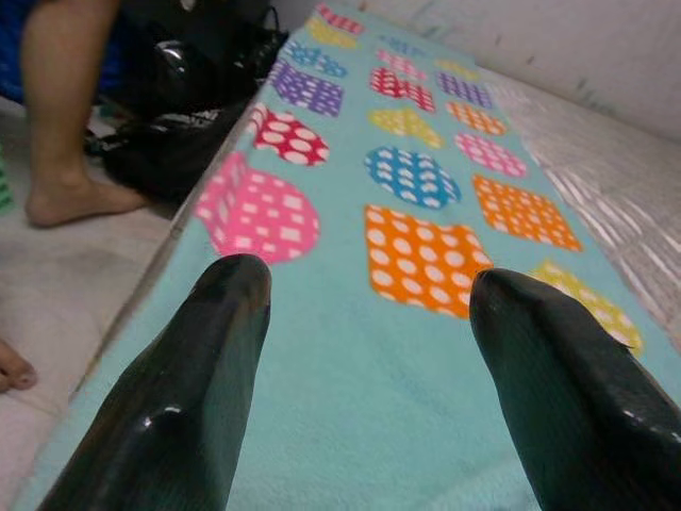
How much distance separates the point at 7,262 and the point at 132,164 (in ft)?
0.968

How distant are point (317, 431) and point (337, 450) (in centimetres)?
1.5

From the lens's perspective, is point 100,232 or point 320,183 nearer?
point 320,183

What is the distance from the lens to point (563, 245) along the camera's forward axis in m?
0.536

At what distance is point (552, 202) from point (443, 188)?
209 millimetres

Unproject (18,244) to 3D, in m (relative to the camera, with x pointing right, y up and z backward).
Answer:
(-0.614, 0.020, -0.810)

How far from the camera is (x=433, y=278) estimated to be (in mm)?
400

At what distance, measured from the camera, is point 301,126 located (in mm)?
553

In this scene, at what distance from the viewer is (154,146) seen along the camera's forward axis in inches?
35.44

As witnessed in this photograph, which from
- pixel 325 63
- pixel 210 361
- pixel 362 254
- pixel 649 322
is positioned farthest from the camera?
pixel 325 63

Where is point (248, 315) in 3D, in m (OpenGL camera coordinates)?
(-0.018, -0.012, -0.082)

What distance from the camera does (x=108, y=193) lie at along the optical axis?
2.808 feet

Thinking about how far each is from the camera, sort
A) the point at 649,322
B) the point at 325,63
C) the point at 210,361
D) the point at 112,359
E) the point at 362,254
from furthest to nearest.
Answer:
the point at 325,63, the point at 649,322, the point at 362,254, the point at 112,359, the point at 210,361

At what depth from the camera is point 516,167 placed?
70.5 cm

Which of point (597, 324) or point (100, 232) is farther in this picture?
point (100, 232)

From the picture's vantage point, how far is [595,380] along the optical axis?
0.060m

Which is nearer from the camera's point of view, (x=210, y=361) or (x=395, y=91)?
(x=210, y=361)

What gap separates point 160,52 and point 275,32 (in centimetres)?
29.0

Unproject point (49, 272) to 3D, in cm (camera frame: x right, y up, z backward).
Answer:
(-54.4, -3.2, -79.1)

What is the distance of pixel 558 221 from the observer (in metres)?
0.588

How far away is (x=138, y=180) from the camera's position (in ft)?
3.023

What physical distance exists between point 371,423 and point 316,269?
0.445ft

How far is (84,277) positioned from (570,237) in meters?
0.819
